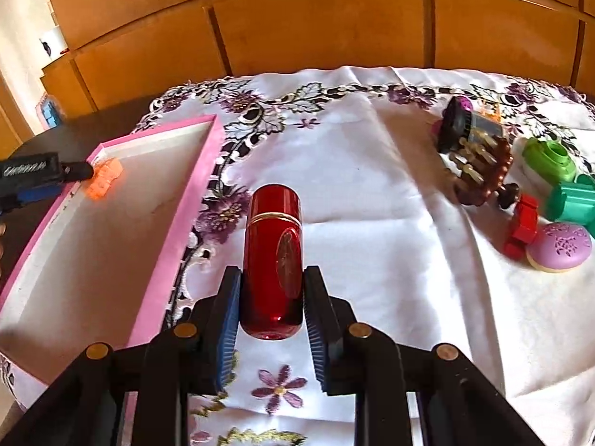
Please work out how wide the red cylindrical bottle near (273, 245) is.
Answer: 0.9 in
